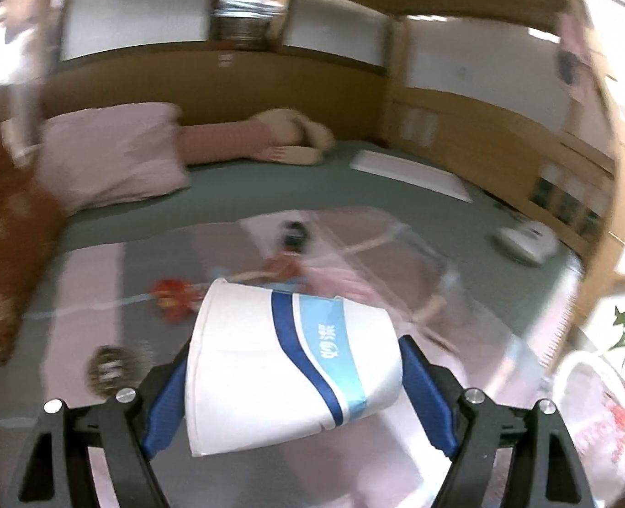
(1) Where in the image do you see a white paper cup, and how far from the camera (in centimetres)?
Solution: (284, 369), 10.3 cm
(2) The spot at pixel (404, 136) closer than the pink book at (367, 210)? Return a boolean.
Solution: This image doesn't seem to have a pink book in it.
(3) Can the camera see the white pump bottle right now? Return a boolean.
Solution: False
